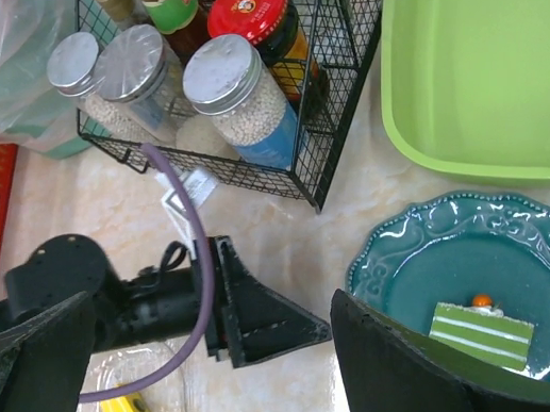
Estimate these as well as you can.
Prompt: Say someone nudges the teal plate at pixel (454, 247) straight away from the middle of the picture. Would it slide right or left?
Response: right

Prompt: Which side should I shove the teal plate at pixel (454, 247) from, right or left, so it slides out of the frame across the more distant side edge?
Response: right

